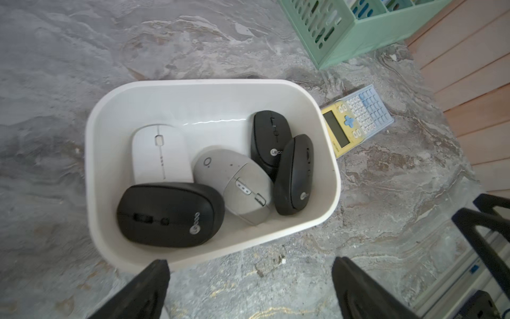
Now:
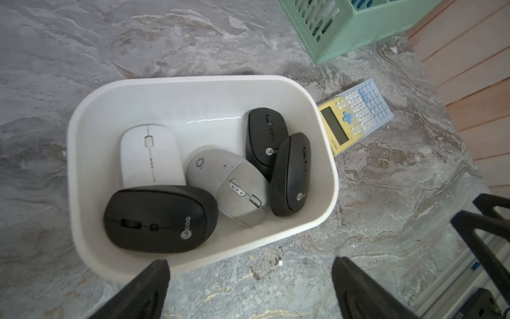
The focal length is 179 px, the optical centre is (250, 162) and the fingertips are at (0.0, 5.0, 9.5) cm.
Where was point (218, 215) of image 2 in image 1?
[224, 212]
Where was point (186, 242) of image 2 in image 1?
[194, 237]
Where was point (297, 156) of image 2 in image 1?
[301, 157]
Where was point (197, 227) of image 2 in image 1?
[205, 223]
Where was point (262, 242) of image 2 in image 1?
[266, 238]
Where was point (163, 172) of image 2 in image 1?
[172, 170]
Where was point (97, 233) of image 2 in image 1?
[110, 226]
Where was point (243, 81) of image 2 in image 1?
[249, 84]
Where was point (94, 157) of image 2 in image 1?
[108, 154]
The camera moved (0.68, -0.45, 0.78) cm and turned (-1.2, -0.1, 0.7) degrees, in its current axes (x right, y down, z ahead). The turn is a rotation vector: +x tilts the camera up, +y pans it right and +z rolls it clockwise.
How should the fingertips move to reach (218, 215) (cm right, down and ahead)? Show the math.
In image 1: (224, 212)
Lens distortion: small
With the camera's turn undone = (224, 212) rotated by (1.2, 0.1, -0.7) degrees = (225, 208)
Parallax in x = 225 - 218 = 7 px, too small to triangulate
Estimated depth: about 18.5 cm
Right of the camera: about -3.3 cm
Down from the camera: about 5.1 cm
Offset = (right, down, depth) - fingertips = (-3.3, 5.1, 18.5) - (0.0, 5.0, 9.5) = (-3.3, 0.1, 9.0) cm
Between the fingers? no
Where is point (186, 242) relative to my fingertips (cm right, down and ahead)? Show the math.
In image 1: (194, 237)
Lens distortion: small
With the camera's turn undone = (194, 237) rotated by (1.2, 0.1, -0.7) degrees = (196, 233)
Parallax in x = 196 - 186 = 10 px
Pixels from centre = 196 - 250 = -54 px
Depth = (focal length * move right - pixels from centre * move ahead) / parallax = (179 * 0.68 - (-54) * 0.78) / 10 = (121.72 - (-42.12)) / 10 = 163.84 / 10 = 16.4 cm
Right of the camera: about -5.9 cm
Down from the camera: about 6.8 cm
Offset = (right, down, depth) - fingertips = (-5.9, 6.8, 16.4) - (0.0, 5.0, 9.5) = (-5.9, 1.8, 6.9) cm
Between the fingers? no
